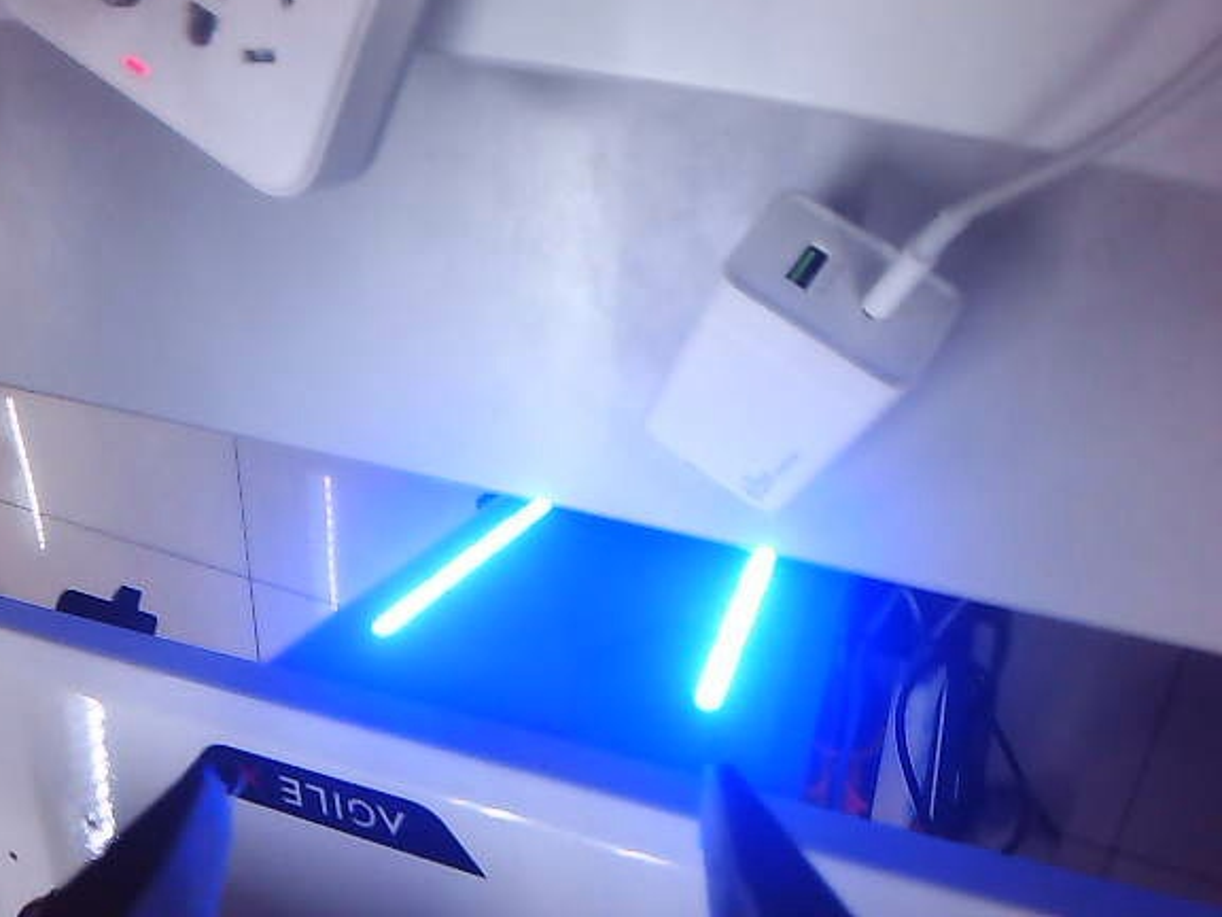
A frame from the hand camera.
Across, is the charger bigger than 0.02 m? Answer yes or no. Answer: Yes.
Between the charger at (798, 353) and the socket at (270, 26), what's the distance? Answer: About 0.123 m.
How long is the charger in actual size? Answer: About 0.069 m.
